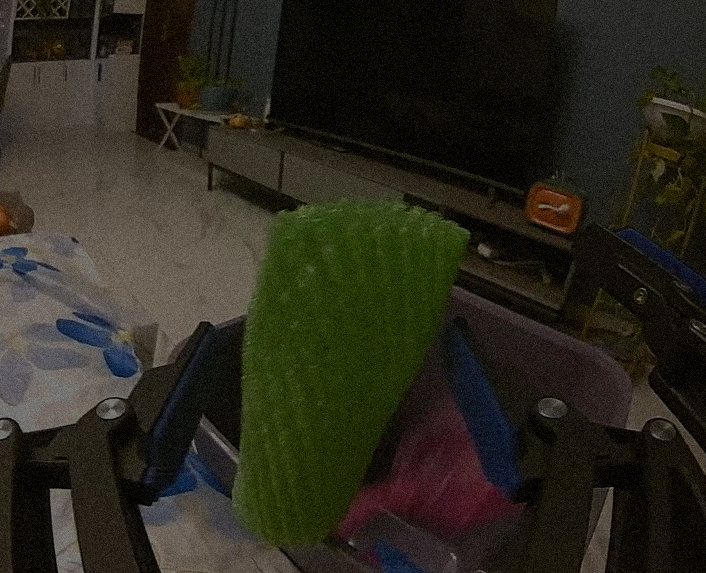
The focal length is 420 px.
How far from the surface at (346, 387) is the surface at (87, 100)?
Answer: 5.06 m
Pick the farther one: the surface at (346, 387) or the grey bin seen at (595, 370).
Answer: the grey bin seen at (595, 370)
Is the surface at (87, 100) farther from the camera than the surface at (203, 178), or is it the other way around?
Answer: the surface at (87, 100)
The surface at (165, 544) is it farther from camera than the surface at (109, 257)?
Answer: no
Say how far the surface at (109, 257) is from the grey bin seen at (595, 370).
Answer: 1.64 m
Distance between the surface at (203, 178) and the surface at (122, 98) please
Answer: 2.21 m
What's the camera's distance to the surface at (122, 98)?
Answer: 3.52 m
